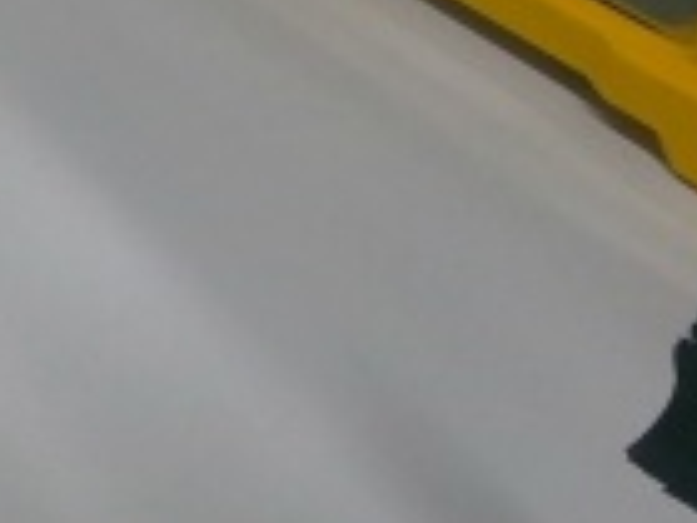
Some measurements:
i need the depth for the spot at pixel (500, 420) Maybe 236 mm.
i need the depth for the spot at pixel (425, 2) Maybe 342 mm.
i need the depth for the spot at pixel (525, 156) Maybe 297 mm.
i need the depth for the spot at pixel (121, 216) Maybe 260 mm.
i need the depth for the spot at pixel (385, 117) Maybe 301 mm.
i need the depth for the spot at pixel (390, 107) Maybe 304 mm.
